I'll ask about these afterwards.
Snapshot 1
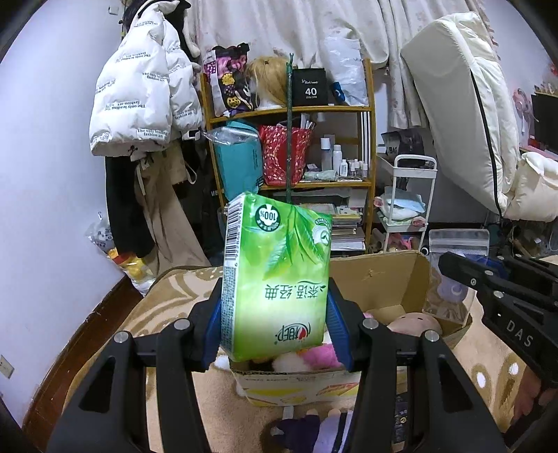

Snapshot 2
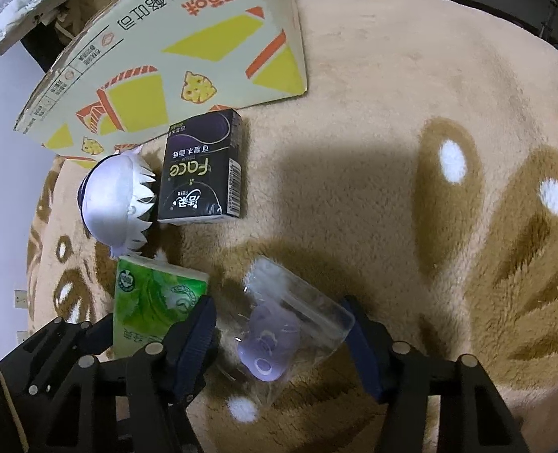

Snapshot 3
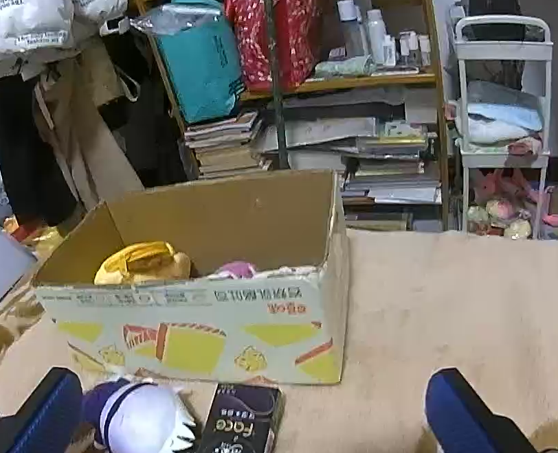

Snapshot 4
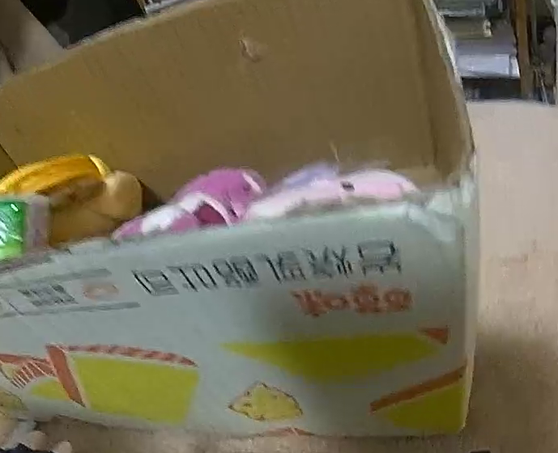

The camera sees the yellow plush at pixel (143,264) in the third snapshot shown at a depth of thirty-seven centimetres.
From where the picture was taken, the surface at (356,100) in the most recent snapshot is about twenty-two centimetres away.
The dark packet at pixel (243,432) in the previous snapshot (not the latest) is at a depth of twenty-six centimetres.
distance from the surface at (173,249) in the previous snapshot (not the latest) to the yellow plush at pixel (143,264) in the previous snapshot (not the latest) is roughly four centimetres
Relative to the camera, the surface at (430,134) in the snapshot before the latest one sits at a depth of one hundred three centimetres.
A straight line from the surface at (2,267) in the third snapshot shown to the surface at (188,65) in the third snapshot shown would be eighty-nine centimetres long.
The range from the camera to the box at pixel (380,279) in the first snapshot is twenty-seven centimetres.
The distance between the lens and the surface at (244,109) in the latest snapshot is twenty-four centimetres.
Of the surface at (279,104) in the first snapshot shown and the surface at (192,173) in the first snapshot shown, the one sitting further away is the surface at (192,173) in the first snapshot shown.
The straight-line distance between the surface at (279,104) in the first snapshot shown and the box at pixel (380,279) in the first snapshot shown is seventy-nine centimetres.
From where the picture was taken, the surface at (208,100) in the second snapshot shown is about fourteen centimetres away.
